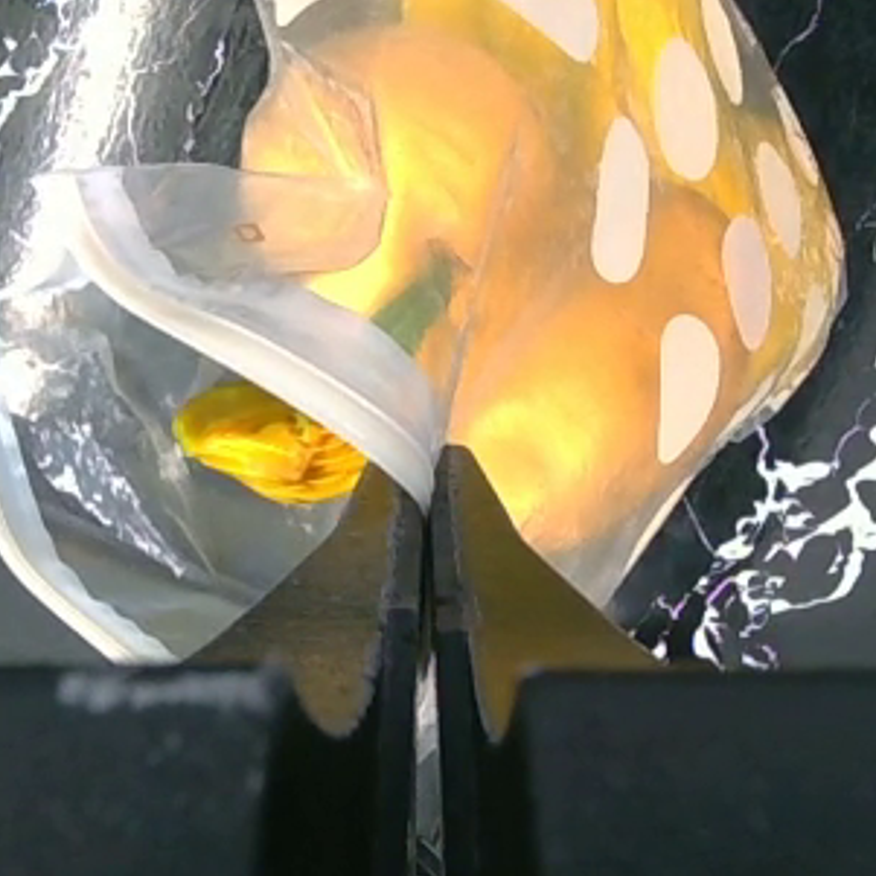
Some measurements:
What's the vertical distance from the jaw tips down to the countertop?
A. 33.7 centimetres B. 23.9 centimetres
B
